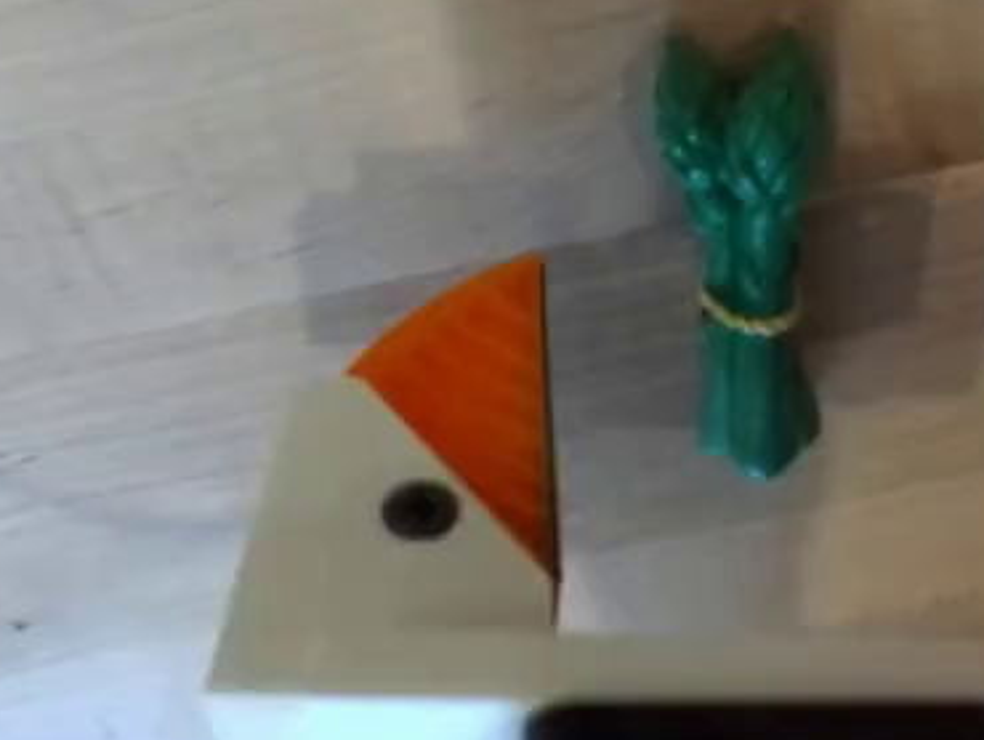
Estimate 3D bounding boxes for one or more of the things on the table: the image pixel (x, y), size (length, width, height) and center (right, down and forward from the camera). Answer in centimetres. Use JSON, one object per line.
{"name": "green toy asparagus bundle", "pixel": [743, 150], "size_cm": [9.0, 3.0, 2.8], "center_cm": [5.2, -2.2, 19.8]}

